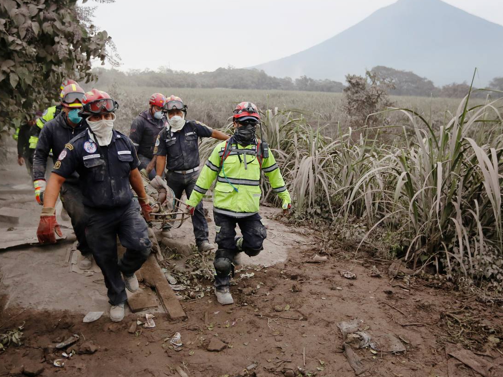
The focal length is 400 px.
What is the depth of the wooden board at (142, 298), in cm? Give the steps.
Edges: (127, 302), (157, 297)
Physical size ≈ 26.7 cm
Size in pixels = √((157 − 127)² + (302 − 297)²) = 30 px
Depth = focal length × physical size / size in pixels = 400 × 26.7 / 30 = 356.0 cm
